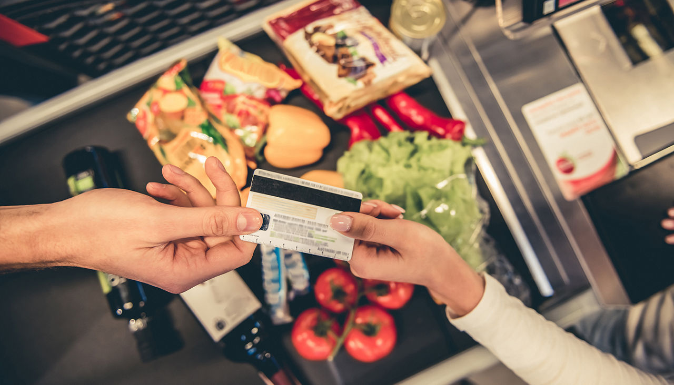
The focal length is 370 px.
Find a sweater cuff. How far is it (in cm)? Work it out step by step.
Location: (483, 307)
Opposite edges: (459, 330), (502, 285)
Size in the image = sqrt((502 - 459)**2 + (330 - 285)**2) = 62 px
Real size ~ 5.8 cm
Distance from the camera = focal length * real size / size in the image = 370 * 5.8 / 62 = 34.6 cm
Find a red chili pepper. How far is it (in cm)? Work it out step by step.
Location: (425, 118)
Opposite edges: (386, 99), (462, 136)
Size in the image = sqrt((462 - 386)**2 + (136 - 99)**2) = 85 px
Real size ~ 10.8 cm
Distance from the camera = focal length * real size / size in the image = 370 * 10.8 / 85 = 47.0 cm
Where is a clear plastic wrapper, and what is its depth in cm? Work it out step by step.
Location: (431, 194)
Opposite edges: (360, 141), (529, 292)
Size in the image = sqrt((529 - 360)**2 + (292 - 141)**2) = 227 px
Real size ~ 25.6 cm
Distance from the camera = focal length * real size / size in the image = 370 * 25.6 / 227 = 41.7 cm
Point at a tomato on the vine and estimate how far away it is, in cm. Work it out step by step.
Location: (370, 334)
Opposite edges: (362, 361), (380, 307)
Size in the image = sqrt((380 - 362)**2 + (361 - 307)**2) = 57 px
Real size ~ 6.3 cm
Distance from the camera = focal length * real size / size in the image = 370 * 6.3 / 57 = 40.9 cm
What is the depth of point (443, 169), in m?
0.417
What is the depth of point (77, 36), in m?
0.464
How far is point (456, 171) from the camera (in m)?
0.423
